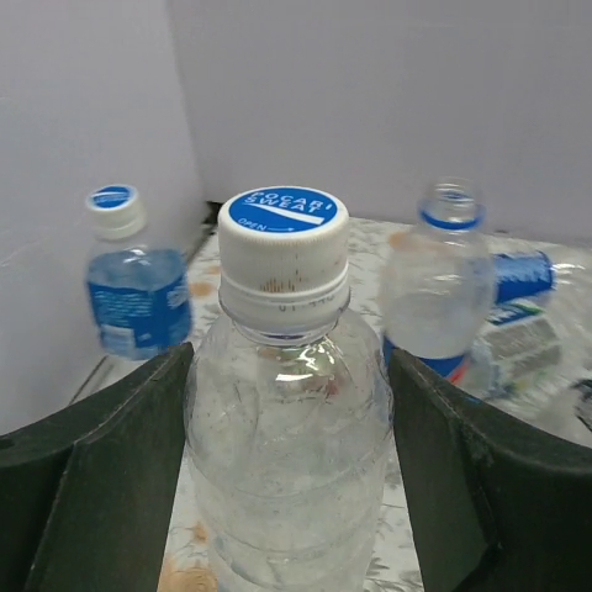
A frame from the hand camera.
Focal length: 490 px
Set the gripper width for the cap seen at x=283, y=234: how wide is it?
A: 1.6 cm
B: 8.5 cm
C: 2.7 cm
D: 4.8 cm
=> C
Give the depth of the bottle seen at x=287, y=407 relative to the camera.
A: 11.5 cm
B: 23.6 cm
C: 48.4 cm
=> A
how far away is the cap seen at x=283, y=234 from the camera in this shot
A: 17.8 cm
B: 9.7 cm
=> B
